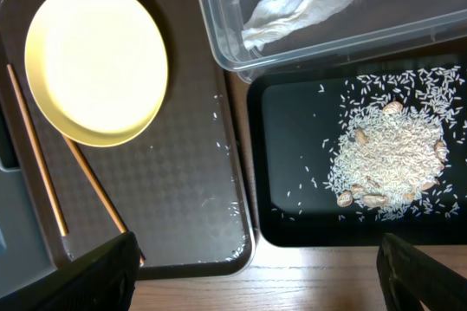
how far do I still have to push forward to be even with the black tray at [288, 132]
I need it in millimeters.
around 234mm
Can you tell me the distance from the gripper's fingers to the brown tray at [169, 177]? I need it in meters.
around 0.285m
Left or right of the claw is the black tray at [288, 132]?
right
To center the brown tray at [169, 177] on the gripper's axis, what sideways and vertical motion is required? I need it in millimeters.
left: 110mm and down: 104mm
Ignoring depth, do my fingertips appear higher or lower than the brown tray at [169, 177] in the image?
lower
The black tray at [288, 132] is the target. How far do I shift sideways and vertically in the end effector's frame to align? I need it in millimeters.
right: 38mm and down: 41mm
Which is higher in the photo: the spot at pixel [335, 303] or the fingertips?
the fingertips
